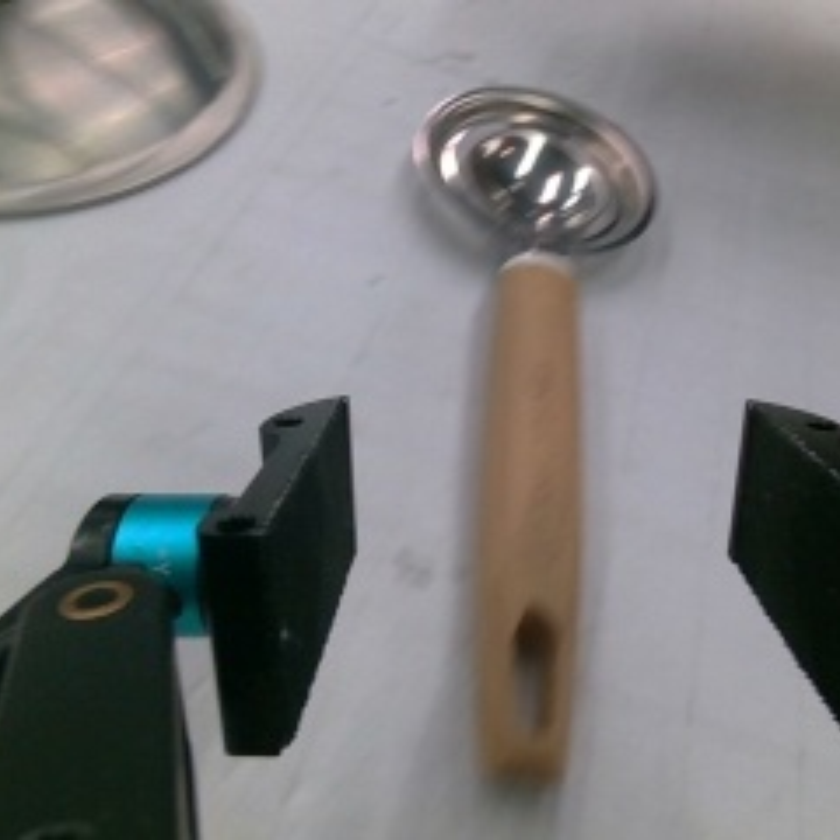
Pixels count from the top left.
closer one (the scoop at (519,155), the wooden handle at (530,425))	The wooden handle
the wooden handle at (530,425) est. width	0.8in
